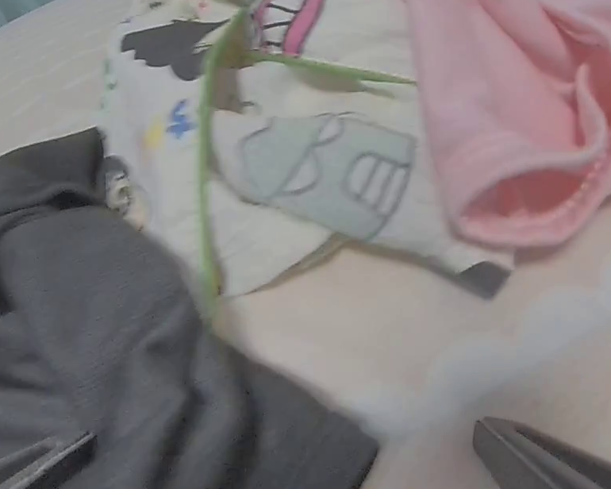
The picture puts the spot at (35, 318) at a depth of 101 millimeters.
The spot at (575, 293) lies at roughly 103 millimeters from the camera.
Straight-line distance, the spot at (35, 318) to the spot at (451, 244): 114 millimeters.
In camera coordinates, the spot at (53, 46) has a depth of 407 millimeters.
The spot at (534, 317) appears at a camera distance of 101 millimeters.
